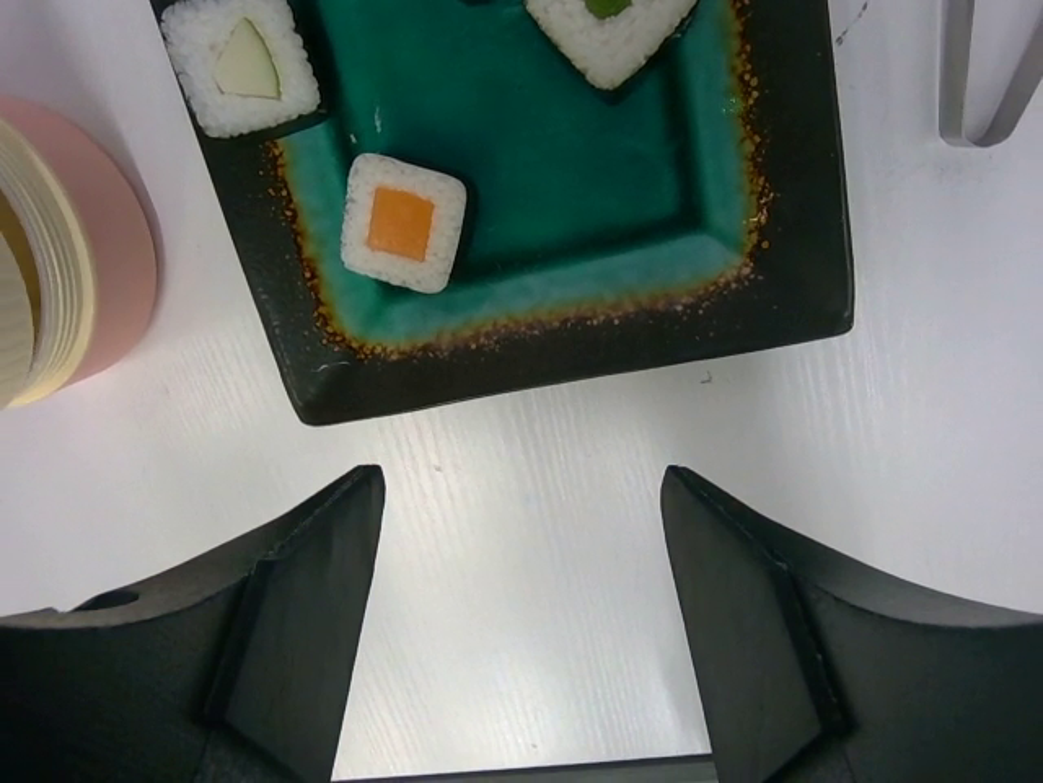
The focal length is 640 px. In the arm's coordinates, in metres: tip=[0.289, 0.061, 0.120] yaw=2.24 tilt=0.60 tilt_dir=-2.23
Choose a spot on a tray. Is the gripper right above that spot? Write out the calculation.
Tray: pixel (783, 245)
Where the gripper would land: (561, 385)
Offset right in the image ≈ 0.071 m
Offset up in the image ≈ 0.048 m
Image right, in the arm's axes = (cos(yaw), sin(yaw)) = (cos(2.24), sin(2.24)) = (-0.620, 0.784)
Image up, in the arm's axes = (-sin(yaw), cos(yaw)) = (-0.784, -0.620)
Move = offset right * image right + offset up * image up = 0.071 * (-0.620, 0.784) + 0.048 * (-0.784, -0.620) = (-0.082, 0.026) m
Target = tip + move = (0.289, 0.061) + (-0.082, 0.026) = (0.207, 0.087) m
Length of the move = sqrt((-0.082)^2 + 0.026^2) = 0.086 m
Lined up (within 0.02 m)? 0.086 >= 0.02, so no
